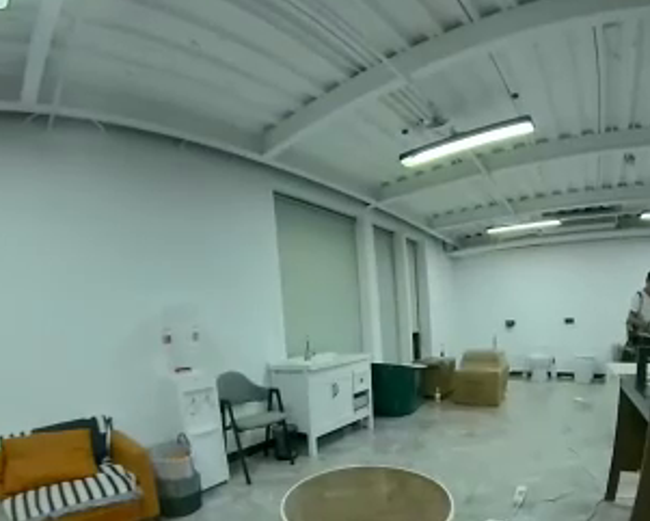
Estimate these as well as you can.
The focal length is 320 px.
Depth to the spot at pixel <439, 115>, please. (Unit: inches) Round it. 101
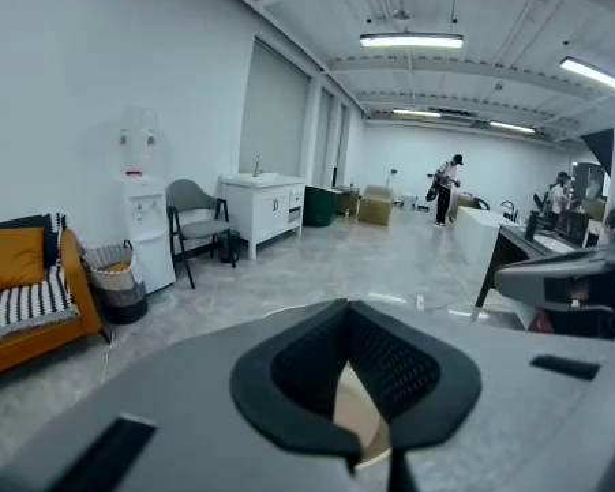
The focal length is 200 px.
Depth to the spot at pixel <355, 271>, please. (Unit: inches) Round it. 83
